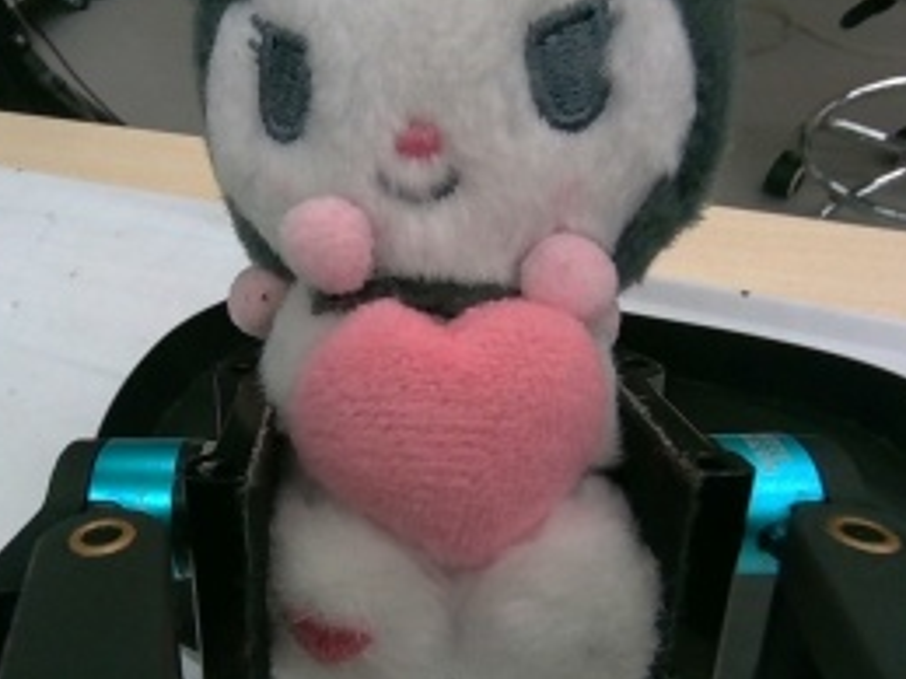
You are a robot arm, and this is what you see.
Prompt: camera to the plush toy at (453, 288) distance pls
Answer in centimetres. Roughly is fine.
Response: Roughly 8 centimetres

Prompt: With the gripper opened to 1.5 centimetres, will the pink heart at (446, 421) fit between the fingers?
Response: No

Prompt: Tell which is farther away: the pink heart at (446, 421) or the black oval tray at (904, 432).
Response: The black oval tray

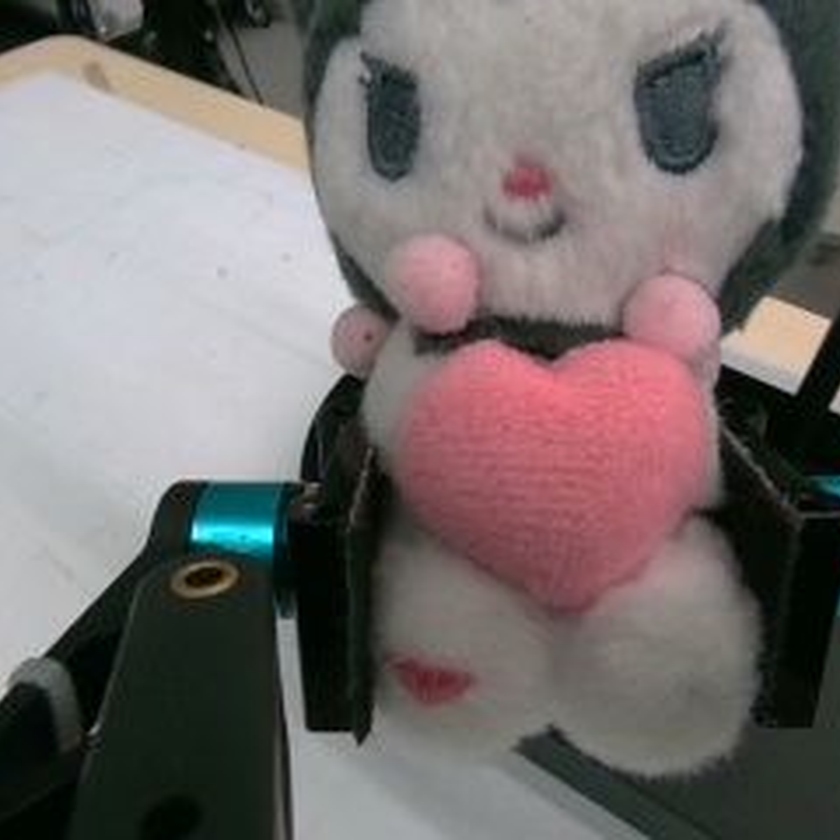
Prompt: camera to the pink heart at (561, 467) distance pls
Answer in centimetres. Roughly is fine.
Response: Roughly 7 centimetres

